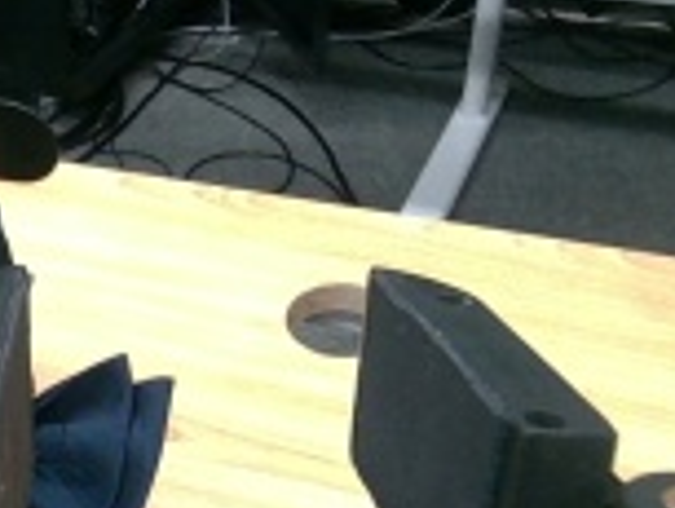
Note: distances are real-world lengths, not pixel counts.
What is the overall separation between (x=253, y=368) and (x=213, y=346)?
2.3 centimetres

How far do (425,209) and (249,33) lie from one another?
722 millimetres

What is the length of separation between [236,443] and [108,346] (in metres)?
0.083

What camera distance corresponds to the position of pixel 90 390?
0.876ft

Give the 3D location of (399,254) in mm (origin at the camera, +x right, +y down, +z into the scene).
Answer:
(27, 1, 485)

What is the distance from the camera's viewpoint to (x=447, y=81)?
193.5 centimetres

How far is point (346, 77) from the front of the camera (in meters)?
1.957

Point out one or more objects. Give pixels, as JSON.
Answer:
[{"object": "bow tie", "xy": [81, 448]}]

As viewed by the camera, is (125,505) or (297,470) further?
(297,470)

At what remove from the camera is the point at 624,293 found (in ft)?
1.529

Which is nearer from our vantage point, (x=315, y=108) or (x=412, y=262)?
(x=412, y=262)

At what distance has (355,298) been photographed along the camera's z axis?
468 mm

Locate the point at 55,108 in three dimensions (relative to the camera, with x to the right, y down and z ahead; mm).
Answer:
(-526, -276, 1752)

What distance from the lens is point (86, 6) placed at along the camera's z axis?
5.798 ft

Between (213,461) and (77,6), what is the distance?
151.2cm

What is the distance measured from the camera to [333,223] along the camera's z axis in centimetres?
50.3

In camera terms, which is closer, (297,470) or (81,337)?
(297,470)

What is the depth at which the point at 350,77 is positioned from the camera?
1.956m
